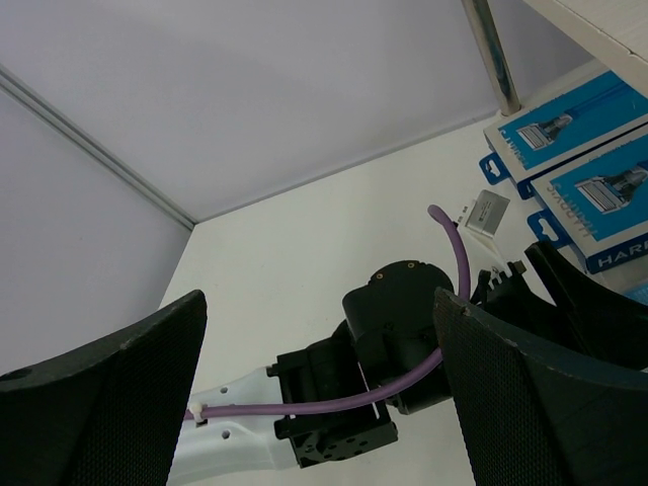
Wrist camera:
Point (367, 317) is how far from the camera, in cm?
23.5 cm
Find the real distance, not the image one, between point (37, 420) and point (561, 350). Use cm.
10.5 cm
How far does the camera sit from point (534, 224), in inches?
16.2 in
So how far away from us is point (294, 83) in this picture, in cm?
72.1 cm
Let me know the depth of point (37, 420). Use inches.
2.5 in
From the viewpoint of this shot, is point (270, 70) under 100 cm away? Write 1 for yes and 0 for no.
1
